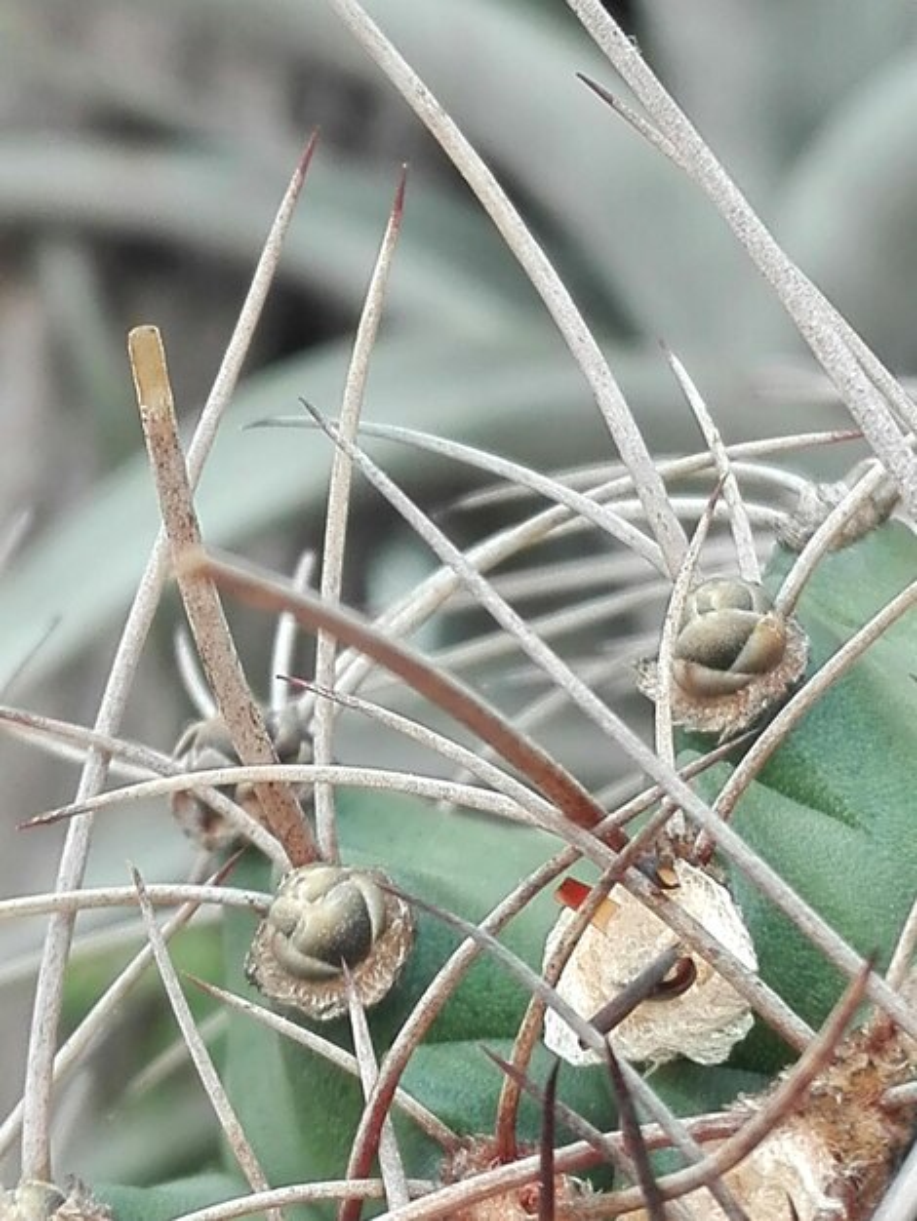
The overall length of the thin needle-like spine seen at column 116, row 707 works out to four centimetres.
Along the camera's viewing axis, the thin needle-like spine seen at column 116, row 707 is ten centimetres out.
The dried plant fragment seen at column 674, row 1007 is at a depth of nine centimetres.
